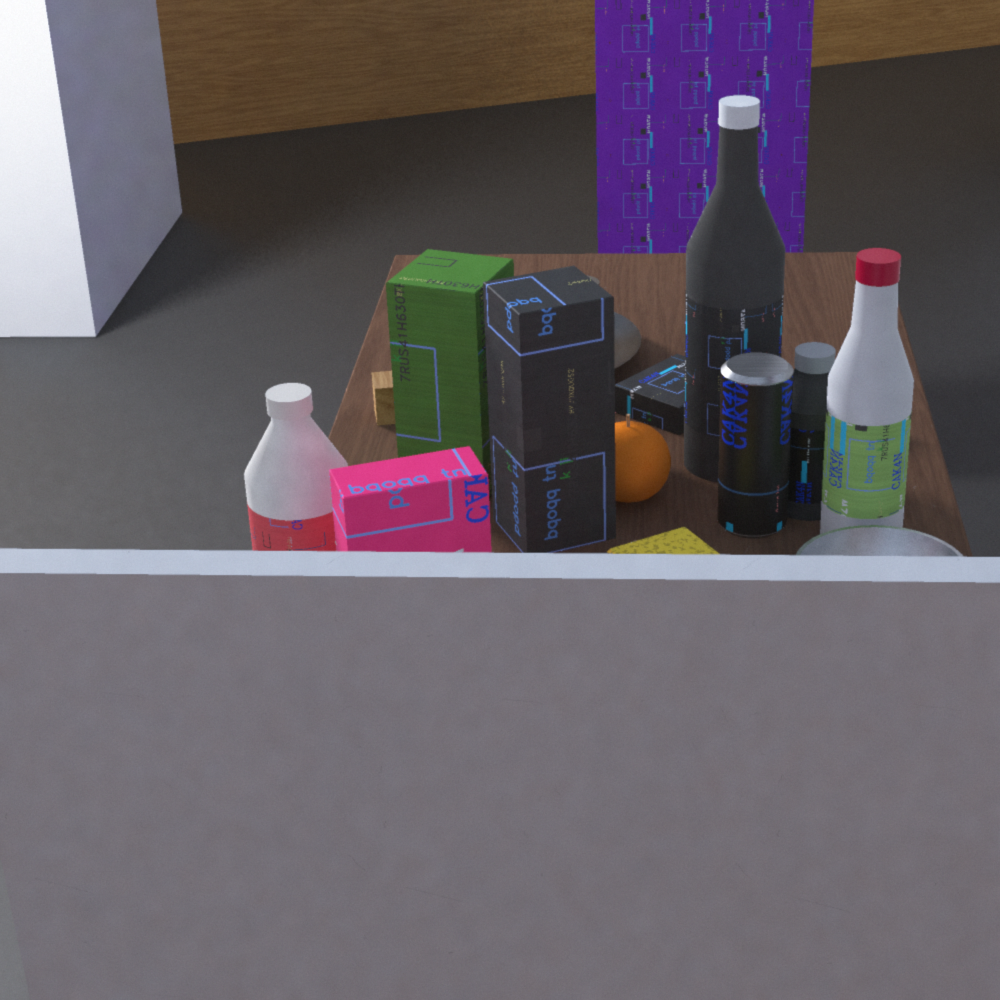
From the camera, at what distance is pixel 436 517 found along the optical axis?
3.716ft

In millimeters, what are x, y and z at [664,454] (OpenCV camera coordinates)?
(128, -35, 1424)

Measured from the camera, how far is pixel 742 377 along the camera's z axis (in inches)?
52.35

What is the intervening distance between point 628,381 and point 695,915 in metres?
0.83

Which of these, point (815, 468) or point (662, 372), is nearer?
point (815, 468)

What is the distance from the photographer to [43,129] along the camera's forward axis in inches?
133.21

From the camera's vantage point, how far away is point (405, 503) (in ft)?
3.68

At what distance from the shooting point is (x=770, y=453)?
1352 mm

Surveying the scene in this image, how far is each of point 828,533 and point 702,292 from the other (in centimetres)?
22.0

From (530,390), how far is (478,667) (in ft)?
1.89

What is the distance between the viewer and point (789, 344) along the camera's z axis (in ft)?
5.61

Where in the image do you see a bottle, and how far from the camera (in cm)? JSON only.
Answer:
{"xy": [729, 282], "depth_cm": 138.9}

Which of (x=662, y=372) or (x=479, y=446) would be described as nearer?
(x=479, y=446)

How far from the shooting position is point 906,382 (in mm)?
1289

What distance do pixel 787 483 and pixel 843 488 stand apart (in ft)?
0.21

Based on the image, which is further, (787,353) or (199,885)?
(787,353)

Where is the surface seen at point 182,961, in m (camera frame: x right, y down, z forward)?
(-0.147, 0.213, 0.847)

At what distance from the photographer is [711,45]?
2.62m
